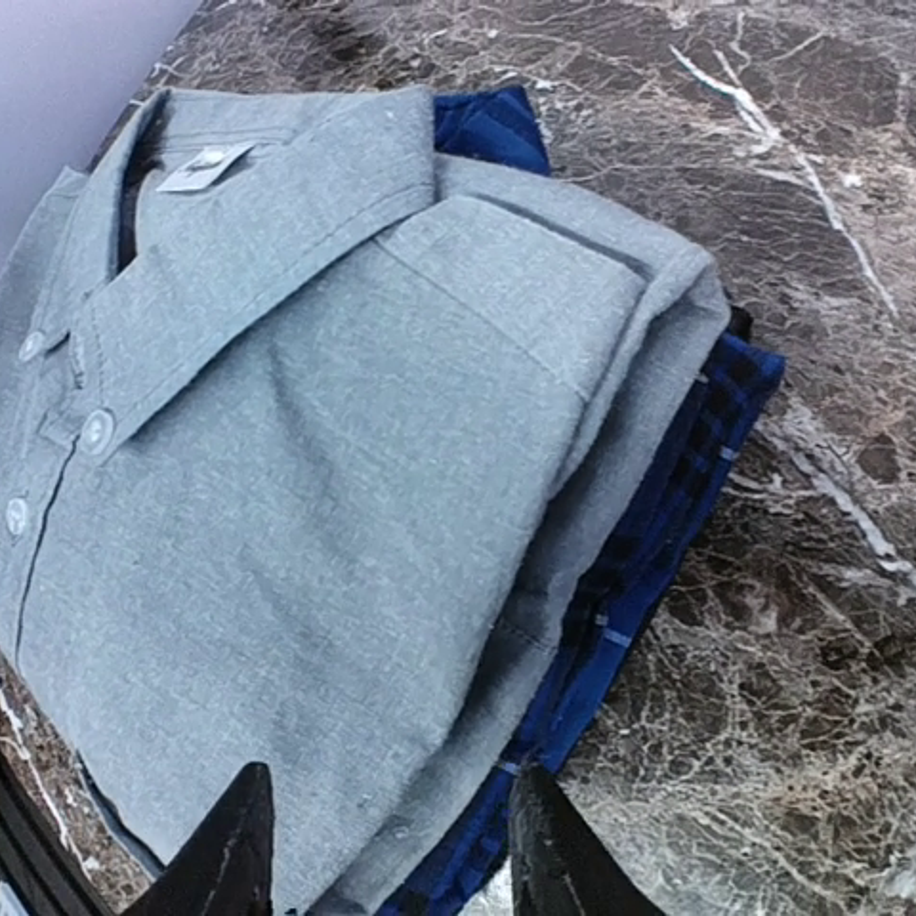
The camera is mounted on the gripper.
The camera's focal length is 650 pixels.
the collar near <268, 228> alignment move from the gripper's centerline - 29 mm to the left, 74 mm up
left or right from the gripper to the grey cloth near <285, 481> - left
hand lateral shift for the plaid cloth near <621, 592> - 63 mm to the right
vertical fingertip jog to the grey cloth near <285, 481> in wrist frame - 20 mm up
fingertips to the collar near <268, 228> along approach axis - 92 mm
